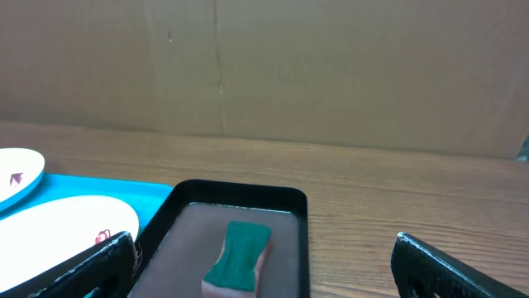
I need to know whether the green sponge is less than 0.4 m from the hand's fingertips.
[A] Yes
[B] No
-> A
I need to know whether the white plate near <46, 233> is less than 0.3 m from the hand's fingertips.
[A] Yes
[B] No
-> B
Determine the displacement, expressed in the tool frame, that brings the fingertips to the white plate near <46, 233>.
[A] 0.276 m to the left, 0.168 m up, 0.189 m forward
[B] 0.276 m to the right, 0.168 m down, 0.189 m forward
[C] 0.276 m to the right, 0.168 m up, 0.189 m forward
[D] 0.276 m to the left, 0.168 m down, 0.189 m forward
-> D
